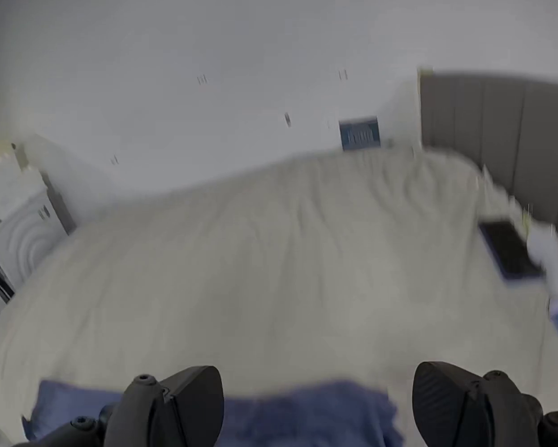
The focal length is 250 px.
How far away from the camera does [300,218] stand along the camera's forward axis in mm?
605

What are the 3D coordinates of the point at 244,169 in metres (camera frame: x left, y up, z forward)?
(0.171, 0.263, 1.230)

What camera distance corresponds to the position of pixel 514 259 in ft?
0.982

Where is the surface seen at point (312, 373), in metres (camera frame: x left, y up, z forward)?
(-0.036, -0.186, 0.279)

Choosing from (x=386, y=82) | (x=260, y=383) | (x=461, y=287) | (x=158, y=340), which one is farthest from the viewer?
(x=386, y=82)

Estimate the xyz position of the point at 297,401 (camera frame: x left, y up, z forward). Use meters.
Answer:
(-0.014, -0.204, 0.245)

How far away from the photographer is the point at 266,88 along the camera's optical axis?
104.5 centimetres

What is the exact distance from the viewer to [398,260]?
0.395 m

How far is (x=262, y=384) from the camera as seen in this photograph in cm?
28.3

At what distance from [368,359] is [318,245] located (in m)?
0.259

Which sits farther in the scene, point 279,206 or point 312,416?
point 279,206

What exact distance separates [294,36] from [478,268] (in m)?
1.095

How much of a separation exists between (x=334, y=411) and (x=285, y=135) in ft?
3.614

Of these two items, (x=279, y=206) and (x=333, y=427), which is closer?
(x=333, y=427)

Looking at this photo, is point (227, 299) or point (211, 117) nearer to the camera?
point (227, 299)

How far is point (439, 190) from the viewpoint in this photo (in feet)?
1.754

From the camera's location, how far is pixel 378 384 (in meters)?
0.239

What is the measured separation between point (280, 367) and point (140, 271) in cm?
47.7

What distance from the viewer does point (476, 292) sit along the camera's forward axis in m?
0.289

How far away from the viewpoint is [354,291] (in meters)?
0.371

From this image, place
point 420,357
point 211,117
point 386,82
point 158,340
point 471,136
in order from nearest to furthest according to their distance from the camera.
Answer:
1. point 420,357
2. point 158,340
3. point 471,136
4. point 386,82
5. point 211,117

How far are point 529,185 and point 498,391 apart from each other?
0.548 metres

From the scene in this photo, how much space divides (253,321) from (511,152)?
63.8 cm
